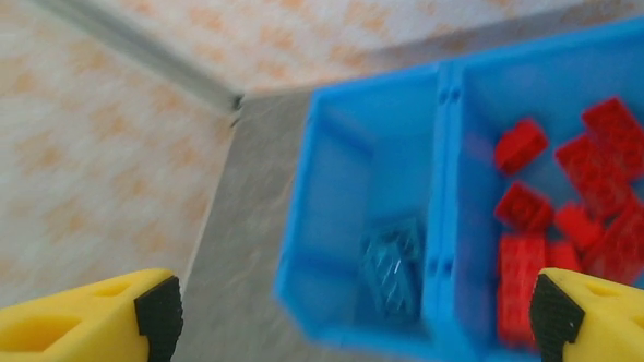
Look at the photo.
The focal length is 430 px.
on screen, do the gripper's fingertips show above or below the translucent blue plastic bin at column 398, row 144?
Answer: below
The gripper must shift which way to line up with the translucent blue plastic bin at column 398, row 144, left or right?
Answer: right
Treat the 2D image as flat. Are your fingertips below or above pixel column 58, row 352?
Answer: above
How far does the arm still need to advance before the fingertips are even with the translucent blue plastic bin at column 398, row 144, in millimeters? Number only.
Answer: 362
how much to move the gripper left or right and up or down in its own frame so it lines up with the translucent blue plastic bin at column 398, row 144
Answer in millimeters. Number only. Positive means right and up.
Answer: 51, -159
